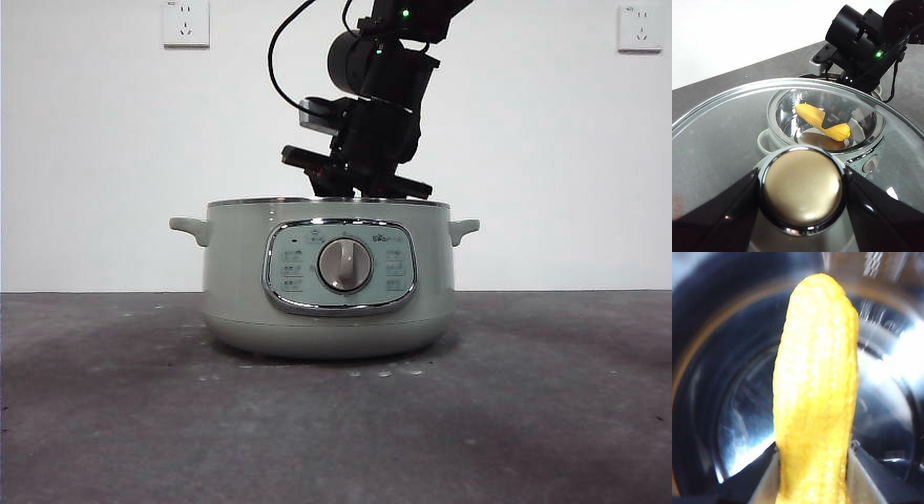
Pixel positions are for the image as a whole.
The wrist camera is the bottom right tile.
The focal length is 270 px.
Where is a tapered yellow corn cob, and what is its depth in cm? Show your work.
Location: (815, 402)
Edge pixels: (773, 406), (854, 408)
Apparent size = √((854 - 773)² + (408 - 406)²) = 81 px
True size ≈ 3.4 cm
Distance = focal length × true size / apparent size = 270 × 3.4 / 81 = 11.3 cm
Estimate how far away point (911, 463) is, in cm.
18.6
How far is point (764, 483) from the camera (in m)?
0.10
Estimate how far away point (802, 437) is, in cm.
11.1
